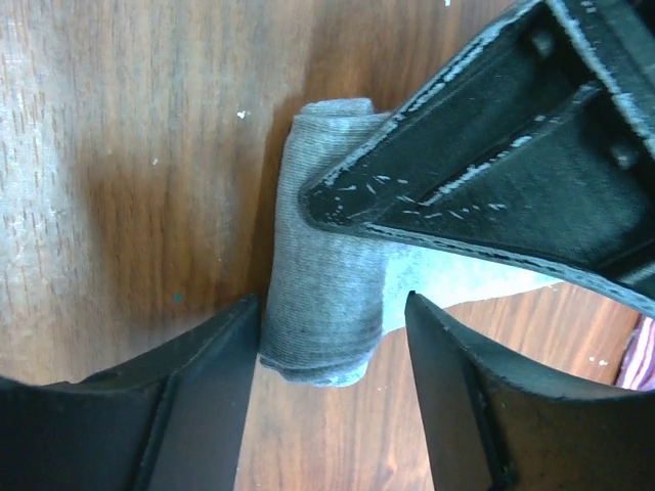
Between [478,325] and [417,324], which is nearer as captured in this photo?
[417,324]

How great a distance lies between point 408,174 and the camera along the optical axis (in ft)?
0.350

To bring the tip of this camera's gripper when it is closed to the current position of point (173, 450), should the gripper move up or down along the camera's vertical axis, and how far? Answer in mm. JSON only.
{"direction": "down", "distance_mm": 17}

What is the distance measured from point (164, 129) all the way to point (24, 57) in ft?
0.116

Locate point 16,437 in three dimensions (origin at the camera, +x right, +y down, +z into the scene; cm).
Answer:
(-3.3, 1.9, 4.1)

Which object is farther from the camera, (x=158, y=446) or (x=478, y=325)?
(x=478, y=325)

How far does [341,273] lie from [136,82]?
0.080 meters

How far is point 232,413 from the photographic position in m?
0.108

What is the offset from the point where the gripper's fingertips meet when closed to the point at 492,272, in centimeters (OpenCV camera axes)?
(8.0, -0.8, 5.1)

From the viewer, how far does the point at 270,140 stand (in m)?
0.135

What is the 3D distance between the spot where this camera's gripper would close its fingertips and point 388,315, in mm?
40

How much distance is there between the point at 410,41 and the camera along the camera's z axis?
146 millimetres

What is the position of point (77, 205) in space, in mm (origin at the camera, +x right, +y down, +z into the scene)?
(-75, -14, 115)

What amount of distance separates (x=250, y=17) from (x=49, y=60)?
2.17 inches

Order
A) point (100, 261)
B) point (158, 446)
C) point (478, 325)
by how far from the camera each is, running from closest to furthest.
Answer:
1. point (158, 446)
2. point (100, 261)
3. point (478, 325)

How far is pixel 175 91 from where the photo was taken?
0.117 m

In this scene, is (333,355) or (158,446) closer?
(158,446)

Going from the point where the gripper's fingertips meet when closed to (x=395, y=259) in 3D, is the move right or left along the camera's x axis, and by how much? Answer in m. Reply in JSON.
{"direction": "right", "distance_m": 0.026}

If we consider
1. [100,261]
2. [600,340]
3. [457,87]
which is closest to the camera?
[457,87]

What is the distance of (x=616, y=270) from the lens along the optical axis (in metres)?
0.087

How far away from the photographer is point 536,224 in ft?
0.315

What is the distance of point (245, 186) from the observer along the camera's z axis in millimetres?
136

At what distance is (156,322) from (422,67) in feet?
0.441

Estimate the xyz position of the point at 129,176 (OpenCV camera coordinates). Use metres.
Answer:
(-0.061, -0.022, 0.119)

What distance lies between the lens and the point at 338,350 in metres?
0.129

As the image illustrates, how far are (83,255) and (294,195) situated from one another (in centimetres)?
6.6

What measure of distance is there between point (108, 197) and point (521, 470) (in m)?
0.122
